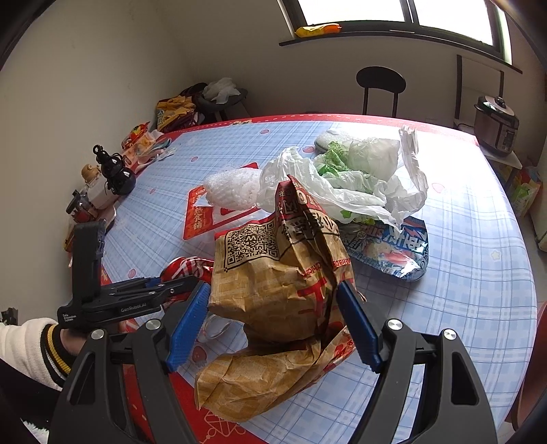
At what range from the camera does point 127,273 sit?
0.378 metres

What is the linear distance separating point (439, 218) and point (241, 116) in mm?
1428

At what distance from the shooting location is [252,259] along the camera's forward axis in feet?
0.441

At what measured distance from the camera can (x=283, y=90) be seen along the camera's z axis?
3.817 feet

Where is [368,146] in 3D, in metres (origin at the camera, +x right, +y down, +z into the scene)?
(0.117, -0.099, 0.224)

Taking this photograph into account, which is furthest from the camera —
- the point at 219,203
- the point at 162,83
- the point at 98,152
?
the point at 162,83

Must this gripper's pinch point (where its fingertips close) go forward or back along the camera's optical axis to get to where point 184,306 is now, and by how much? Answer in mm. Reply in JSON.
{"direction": "back", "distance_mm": 38}

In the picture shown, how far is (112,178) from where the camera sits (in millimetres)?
571

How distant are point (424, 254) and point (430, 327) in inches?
3.33

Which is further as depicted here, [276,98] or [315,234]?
[276,98]

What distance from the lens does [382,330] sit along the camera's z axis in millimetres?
72

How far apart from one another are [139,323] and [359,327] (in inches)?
14.41

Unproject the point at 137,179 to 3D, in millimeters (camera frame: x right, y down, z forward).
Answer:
(-537, -191, 698)

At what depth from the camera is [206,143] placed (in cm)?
63.4

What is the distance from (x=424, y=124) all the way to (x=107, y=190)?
102.0cm

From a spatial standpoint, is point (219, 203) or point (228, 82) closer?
point (219, 203)

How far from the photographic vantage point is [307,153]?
415mm

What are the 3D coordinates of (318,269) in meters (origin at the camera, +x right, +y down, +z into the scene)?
(0.027, 0.025, 0.121)

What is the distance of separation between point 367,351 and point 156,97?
1.563 m

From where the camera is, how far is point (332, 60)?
2.916 ft

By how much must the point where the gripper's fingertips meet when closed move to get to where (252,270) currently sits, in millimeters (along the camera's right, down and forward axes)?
(-14, -9, 1)

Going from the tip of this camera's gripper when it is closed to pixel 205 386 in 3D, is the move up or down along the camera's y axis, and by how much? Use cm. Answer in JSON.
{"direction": "down", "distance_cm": 6.5}

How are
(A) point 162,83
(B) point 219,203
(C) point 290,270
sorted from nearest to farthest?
1. (C) point 290,270
2. (B) point 219,203
3. (A) point 162,83

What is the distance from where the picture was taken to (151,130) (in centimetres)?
108.9

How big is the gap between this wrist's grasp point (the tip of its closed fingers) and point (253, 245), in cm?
3.1

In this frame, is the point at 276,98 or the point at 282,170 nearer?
the point at 282,170

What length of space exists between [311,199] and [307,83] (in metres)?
1.295
